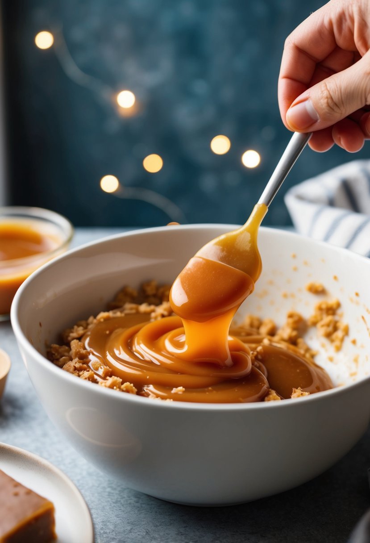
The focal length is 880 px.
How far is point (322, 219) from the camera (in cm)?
58.1
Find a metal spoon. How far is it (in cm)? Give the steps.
Location: (246, 235)
Edge pixels: (228, 265), (305, 133)
Span in pixels = √((305 − 228)² + (265 − 133)²) = 153 px
True span ≈ 8.0 cm
Distance from the camera = focal length × true span / span in pixels = 880 × 8.0 / 153 = 46.0 cm
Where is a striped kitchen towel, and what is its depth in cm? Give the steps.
Location: (334, 206)
Edge pixels: (284, 197), (369, 213)
Span in pixels = √((369 − 284)² + (213 − 197)²) = 86 px
True span ≈ 6.0 cm
Distance from the camera = focal length × true span / span in pixels = 880 × 6.0 / 86 = 61.4 cm
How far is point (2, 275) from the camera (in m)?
0.57
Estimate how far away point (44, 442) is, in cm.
45.8
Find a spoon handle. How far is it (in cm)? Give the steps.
Location: (284, 166)
Edge pixels: (262, 203), (303, 133)
Span in pixels = √((303 − 262)² + (203 − 133)²) = 81 px
True span ≈ 4.2 cm
Distance from the camera = focal length × true span / span in pixels = 880 × 4.2 / 81 = 45.6 cm
